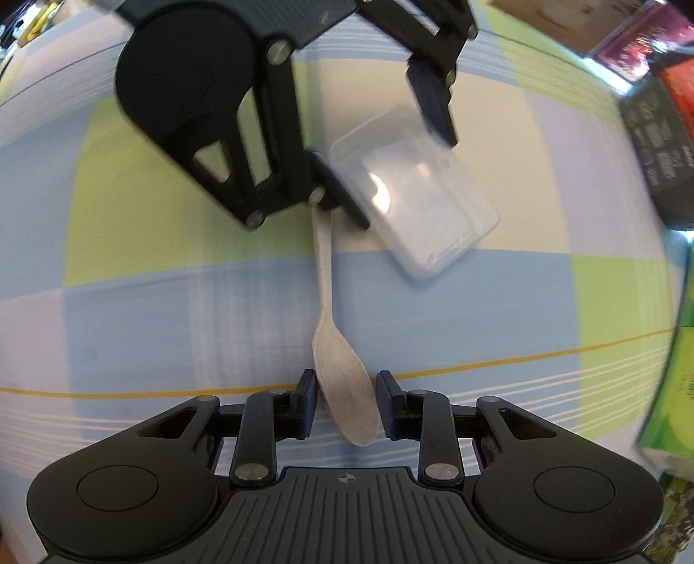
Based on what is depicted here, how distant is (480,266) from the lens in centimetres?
16.4

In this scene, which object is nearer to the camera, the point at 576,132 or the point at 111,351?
the point at 111,351

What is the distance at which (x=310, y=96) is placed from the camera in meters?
0.160

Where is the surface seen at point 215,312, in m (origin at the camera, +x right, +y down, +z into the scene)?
(-0.061, 0.003, 0.147)

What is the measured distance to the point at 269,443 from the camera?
0.221 feet

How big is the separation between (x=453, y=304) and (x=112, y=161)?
210mm

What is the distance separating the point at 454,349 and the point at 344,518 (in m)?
0.127

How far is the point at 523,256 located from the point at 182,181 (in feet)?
0.626

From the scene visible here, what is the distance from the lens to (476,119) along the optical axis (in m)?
0.171

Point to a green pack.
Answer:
(668, 391)

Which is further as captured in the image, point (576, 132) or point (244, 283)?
point (576, 132)

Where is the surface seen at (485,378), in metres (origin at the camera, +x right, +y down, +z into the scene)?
(0.074, 0.039, 0.161)

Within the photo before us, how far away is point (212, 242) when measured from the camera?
0.148 m

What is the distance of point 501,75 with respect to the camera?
178mm

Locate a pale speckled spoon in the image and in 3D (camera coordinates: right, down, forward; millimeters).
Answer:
(343,382), at (-1, 30, 126)

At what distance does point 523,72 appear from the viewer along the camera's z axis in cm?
18.2

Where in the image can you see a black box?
[659, 152]

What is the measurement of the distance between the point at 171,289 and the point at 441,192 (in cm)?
14.8

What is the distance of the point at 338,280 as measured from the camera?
15.5 centimetres

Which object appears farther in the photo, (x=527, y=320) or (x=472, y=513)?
(x=527, y=320)
